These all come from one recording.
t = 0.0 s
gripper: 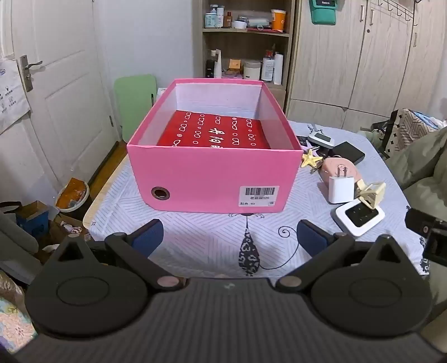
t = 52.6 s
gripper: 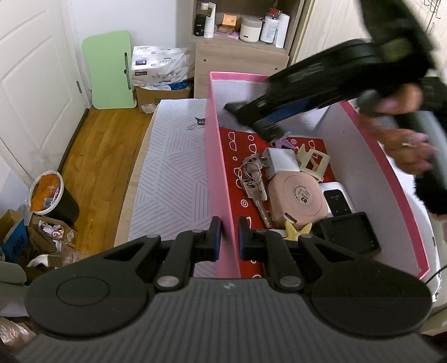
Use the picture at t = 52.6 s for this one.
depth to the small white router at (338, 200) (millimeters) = 275
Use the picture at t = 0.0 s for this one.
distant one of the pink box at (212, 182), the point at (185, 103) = point at (185, 103)
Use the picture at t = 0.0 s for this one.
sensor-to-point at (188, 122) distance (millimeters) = 436
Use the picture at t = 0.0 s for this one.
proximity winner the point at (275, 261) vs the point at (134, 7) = point at (275, 261)
